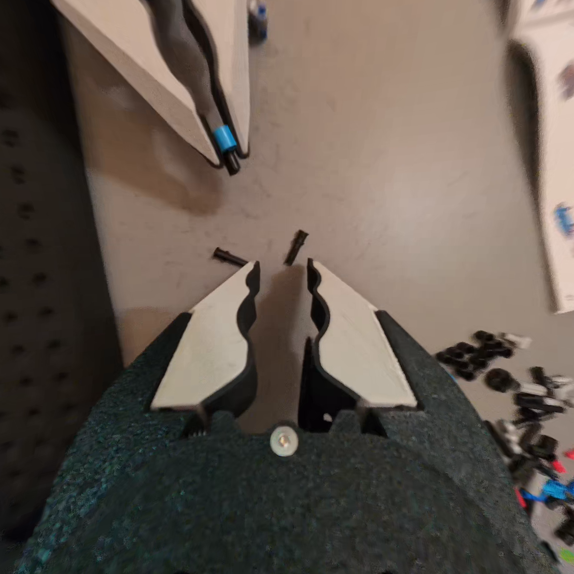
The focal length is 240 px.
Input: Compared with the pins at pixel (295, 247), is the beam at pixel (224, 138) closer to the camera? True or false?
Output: True
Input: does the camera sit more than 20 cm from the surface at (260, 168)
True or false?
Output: False
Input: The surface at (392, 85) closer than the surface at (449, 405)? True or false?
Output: False
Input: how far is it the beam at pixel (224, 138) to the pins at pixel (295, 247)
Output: ~7.6 cm
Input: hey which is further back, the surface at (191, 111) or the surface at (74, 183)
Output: The surface at (74, 183)
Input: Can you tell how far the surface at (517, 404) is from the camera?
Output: ~17.0 cm
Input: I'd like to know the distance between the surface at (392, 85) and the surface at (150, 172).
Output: ~16.9 cm
